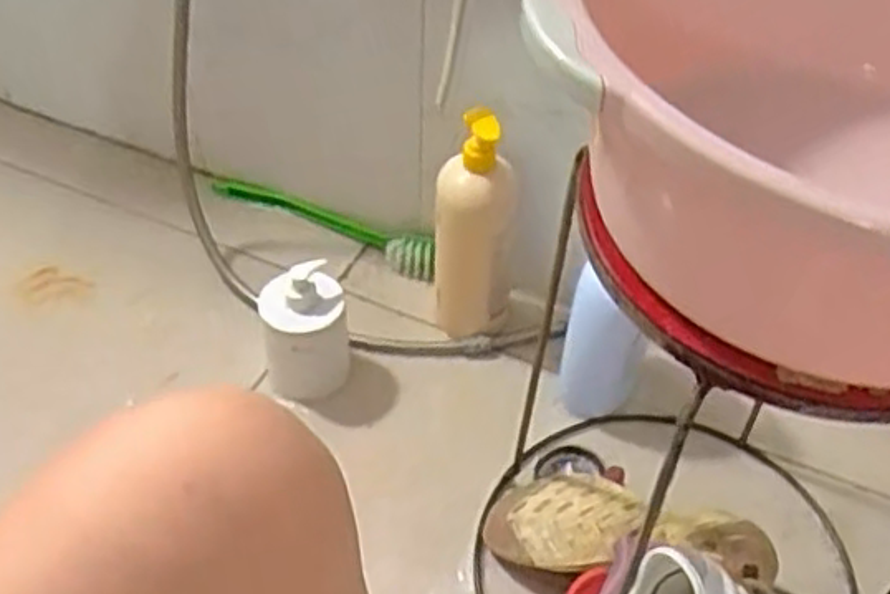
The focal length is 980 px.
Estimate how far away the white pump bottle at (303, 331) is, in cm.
96.4
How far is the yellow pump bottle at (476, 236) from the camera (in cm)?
98.3
